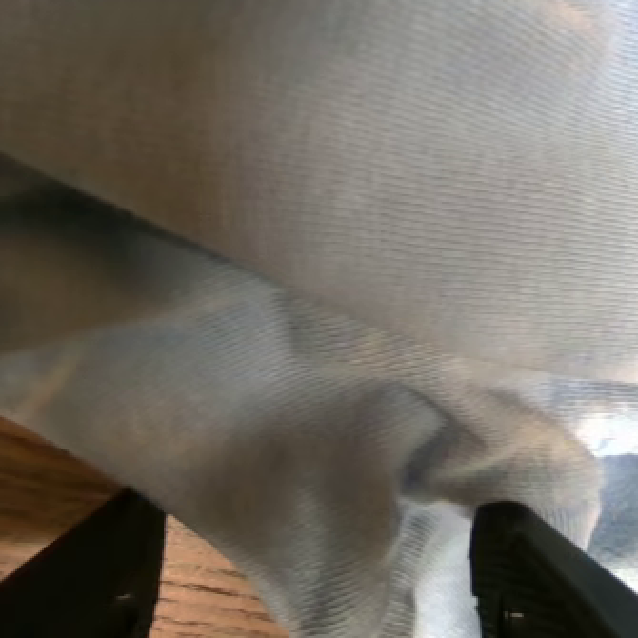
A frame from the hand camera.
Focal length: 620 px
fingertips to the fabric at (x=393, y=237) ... 1.8 in
